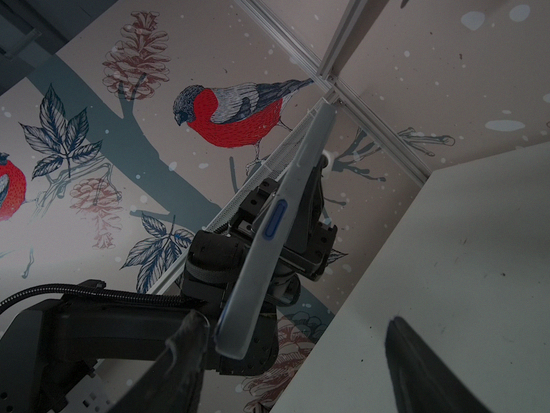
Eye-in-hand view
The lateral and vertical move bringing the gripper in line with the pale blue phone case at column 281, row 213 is 0.6 cm to the left and 2.1 cm up.
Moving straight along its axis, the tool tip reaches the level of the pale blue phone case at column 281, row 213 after 4.2 cm.
